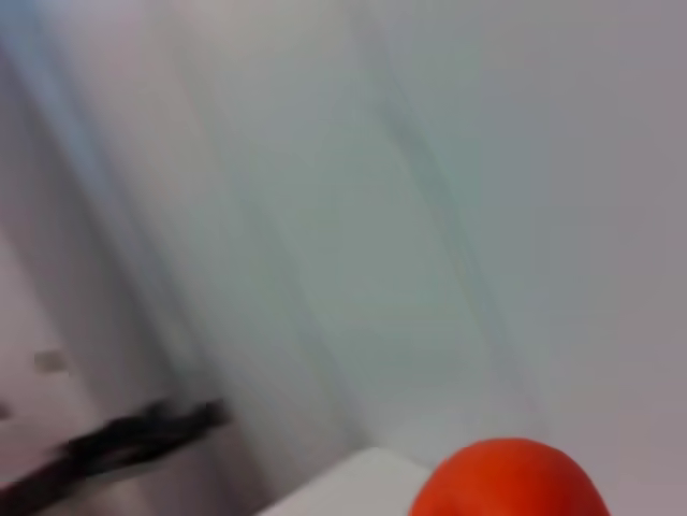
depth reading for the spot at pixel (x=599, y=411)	33.0 centimetres
